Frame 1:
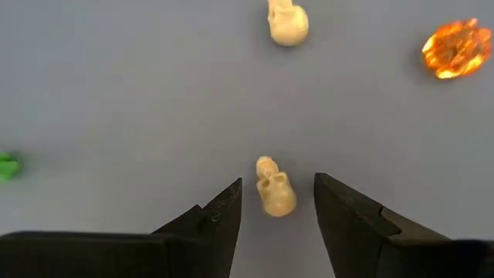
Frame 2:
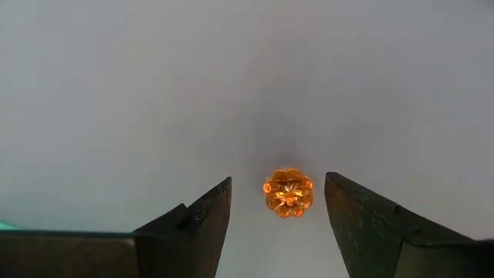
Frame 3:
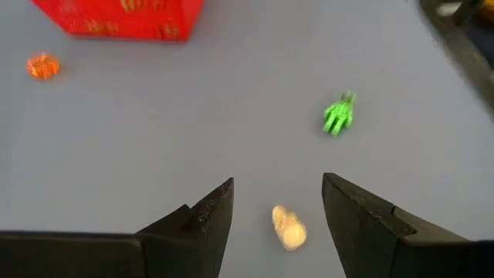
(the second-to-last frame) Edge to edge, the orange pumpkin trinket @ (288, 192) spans 2.2 centimeters.
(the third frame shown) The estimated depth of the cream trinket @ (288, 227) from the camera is 13.6 centimeters.
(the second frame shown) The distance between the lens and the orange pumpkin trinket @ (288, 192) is 11.6 centimeters.
